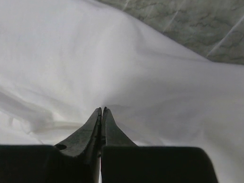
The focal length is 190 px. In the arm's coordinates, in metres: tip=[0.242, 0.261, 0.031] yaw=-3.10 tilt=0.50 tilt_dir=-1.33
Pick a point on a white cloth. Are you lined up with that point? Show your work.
White cloth: pixel (73, 48)
Going straight down, the gripper lands at: (104, 107)
Error right in the picture ≈ -0.025 m
Error up in the picture ≈ 0.048 m
Picture right, in the arm's axes = (cos(yaw), sin(yaw)) = (cos(-3.10), sin(-3.10)) = (-0.999, -0.042)
Picture up, in the arm's axes = (-sin(yaw), cos(yaw)) = (0.042, -0.999)
Move = error right × picture right + error up × picture up = -0.025 × (-0.999, -0.042) + 0.048 × (0.042, -0.999) = (0.027, -0.047) m
New position = tip + move = (0.242, 0.261) + (0.027, -0.047) = (0.269, 0.214) m
Length of the move = √(0.027² + (-0.047)²) = 0.054 m
Lined up (within 0.02 m)? 0.054 ≥ 0.02, so no
